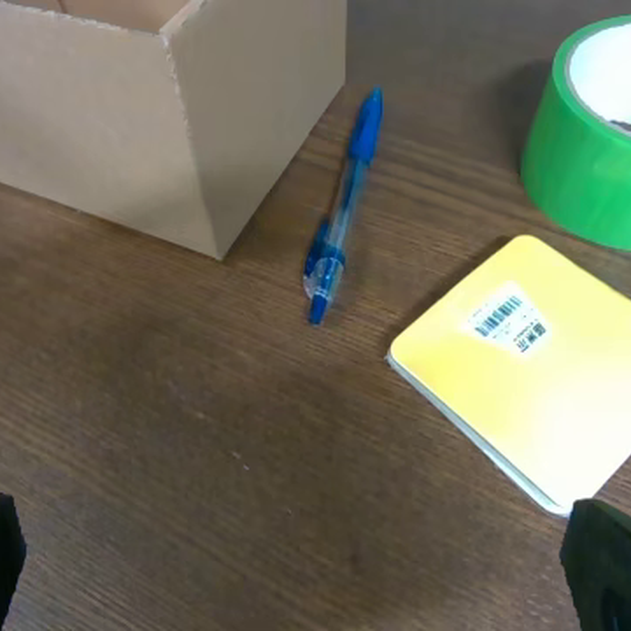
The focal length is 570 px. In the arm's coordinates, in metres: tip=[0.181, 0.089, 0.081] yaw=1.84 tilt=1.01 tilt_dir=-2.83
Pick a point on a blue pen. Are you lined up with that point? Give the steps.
Blue pen: at (325, 263)
Going straight down, the gripper lands at: (313, 595)
Error right in the image ≈ 0.005 m
Error up in the image ≈ 0.121 m
Image right, in the arm's axes = (cos(yaw), sin(yaw)) = (cos(1.84), sin(1.84)) = (-0.266, 0.964)
Image up, in the arm's axes = (-sin(yaw), cos(yaw)) = (-0.964, -0.266)
Move = error right × image right + error up × image up = 0.005 × (-0.266, 0.964) + 0.121 × (-0.964, -0.266) = (-0.118, -0.027) m
Target = tip + move = (0.181, 0.089) + (-0.118, -0.027) = (0.063, 0.062) m
Length of the move = √((-0.118)² + (-0.027)²) = 0.121 m
Lined up (within 0.02 m)? 0.121 ≥ 0.02, so no
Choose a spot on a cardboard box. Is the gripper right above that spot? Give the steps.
Cardboard box: at (134, 106)
Going straight down, the gripper lands at: (313, 595)
Error right in the image ≈ -0.056 m
Error up in the image ≈ 0.136 m
Image right, in the arm's axes = (cos(yaw), sin(yaw)) = (cos(1.84), sin(1.84)) = (-0.266, 0.964)
Image up, in the arm's axes = (-sin(yaw), cos(yaw)) = (-0.964, -0.266)
Move = error right × image right + error up × image up = -0.056 × (-0.266, 0.964) + 0.136 × (-0.964, -0.266) = (-0.116, -0.090) m
Target = tip + move = (0.181, 0.089) + (-0.116, -0.090) = (0.065, -0.001) m
Length of the move = √((-0.116)² + (-0.090)²) = 0.147 m
Lined up (within 0.02 m)? 0.147 ≥ 0.02, so no
